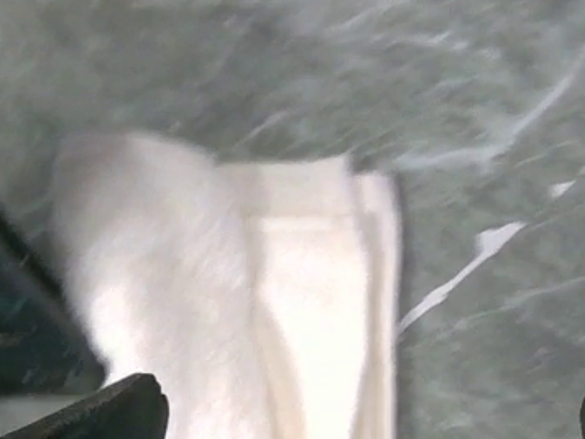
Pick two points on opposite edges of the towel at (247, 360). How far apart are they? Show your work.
True size ~ 11.3 cm
Edges: (105, 360), (393, 360)
Size in pixels = 393 - 105 = 288 px
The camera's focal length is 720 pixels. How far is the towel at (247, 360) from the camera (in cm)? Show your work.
Depth = focal length * true size / size in pixels = 720 * 11.3 / 288 = 28.3 cm
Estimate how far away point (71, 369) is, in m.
0.252
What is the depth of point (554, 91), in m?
0.319
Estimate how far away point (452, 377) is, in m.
0.314
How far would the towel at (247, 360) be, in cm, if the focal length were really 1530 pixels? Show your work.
Depth = focal length * true size / size in pixels = 1530 * 11.3 / 288 = 60.0 cm
